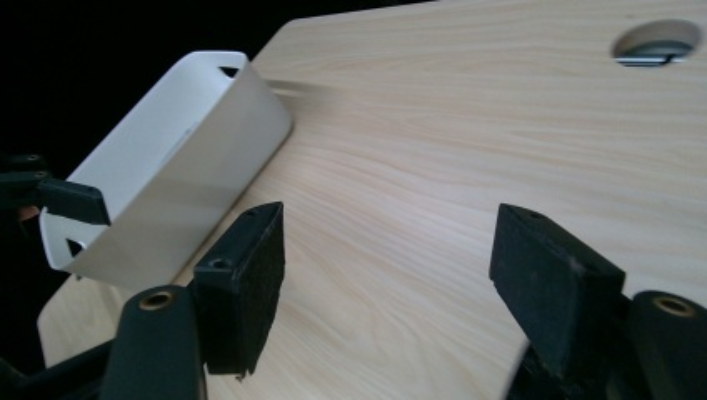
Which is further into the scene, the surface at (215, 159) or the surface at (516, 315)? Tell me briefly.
The surface at (215, 159), I'd say.

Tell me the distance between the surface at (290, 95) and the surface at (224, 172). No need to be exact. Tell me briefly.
162 mm or so.

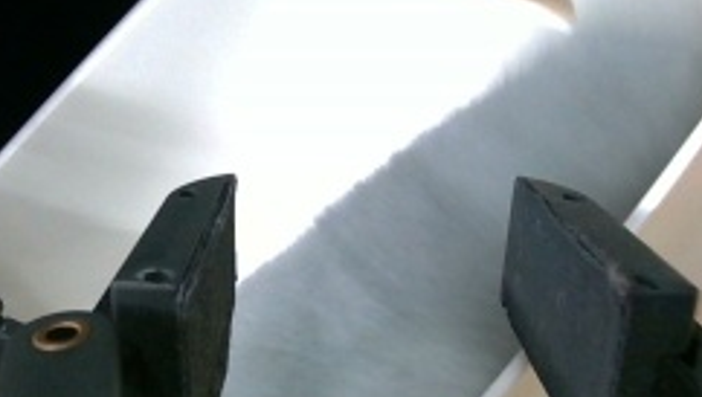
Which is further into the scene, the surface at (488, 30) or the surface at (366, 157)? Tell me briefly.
The surface at (366, 157), I'd say.

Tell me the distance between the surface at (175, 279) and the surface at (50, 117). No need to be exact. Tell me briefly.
197 mm or so.

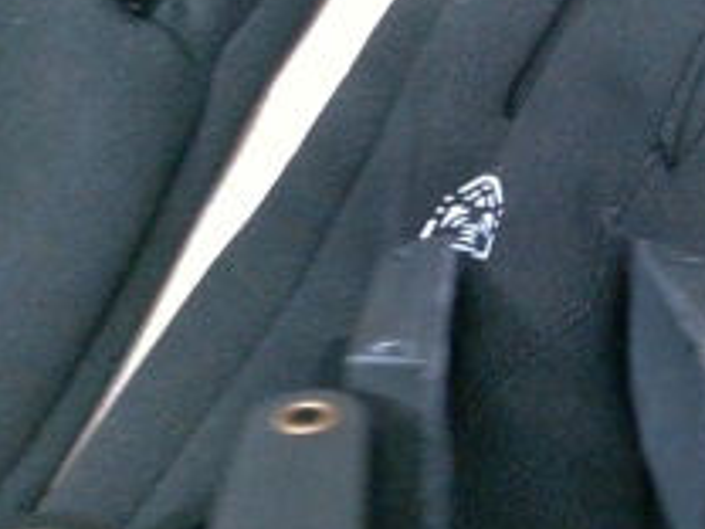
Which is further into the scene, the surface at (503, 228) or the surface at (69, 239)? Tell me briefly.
The surface at (69, 239), I'd say.

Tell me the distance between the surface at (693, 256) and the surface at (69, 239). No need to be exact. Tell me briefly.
90 mm or so.

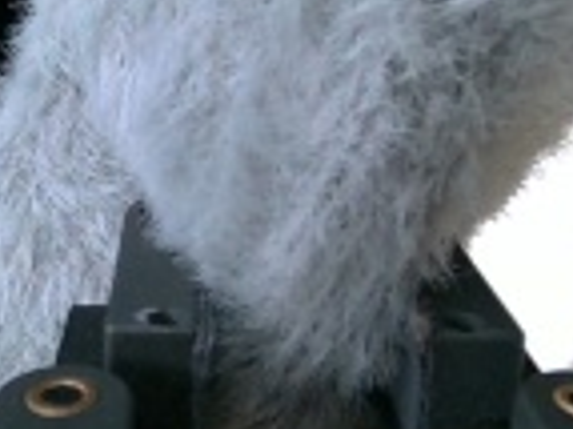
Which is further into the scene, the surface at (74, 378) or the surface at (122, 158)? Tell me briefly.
The surface at (122, 158), I'd say.

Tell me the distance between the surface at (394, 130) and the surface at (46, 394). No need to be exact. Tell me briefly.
38 mm or so.

